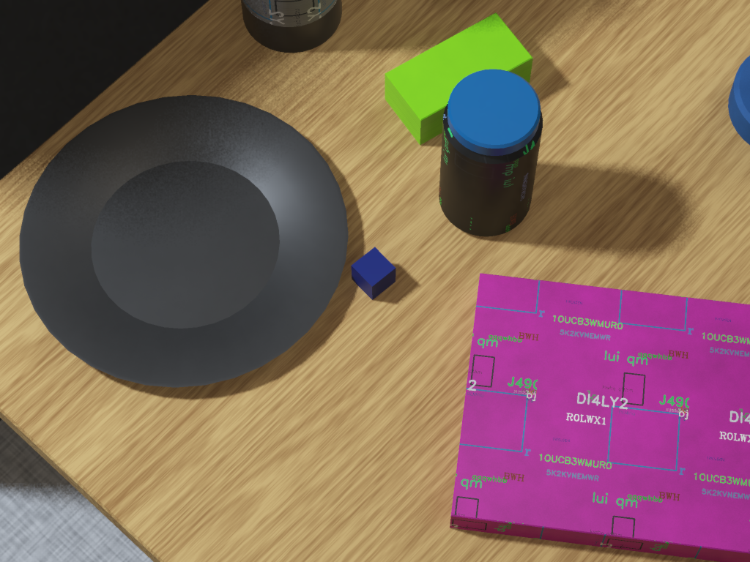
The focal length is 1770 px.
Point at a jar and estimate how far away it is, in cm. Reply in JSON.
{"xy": [489, 152], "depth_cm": 133.7}
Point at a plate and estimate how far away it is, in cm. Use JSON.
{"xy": [183, 241], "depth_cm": 145.7}
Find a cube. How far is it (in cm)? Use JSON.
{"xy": [373, 273], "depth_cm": 141.9}
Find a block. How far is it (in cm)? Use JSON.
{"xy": [445, 67], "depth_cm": 148.4}
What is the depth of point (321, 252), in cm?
144.1
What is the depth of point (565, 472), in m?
1.34
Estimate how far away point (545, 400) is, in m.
1.36
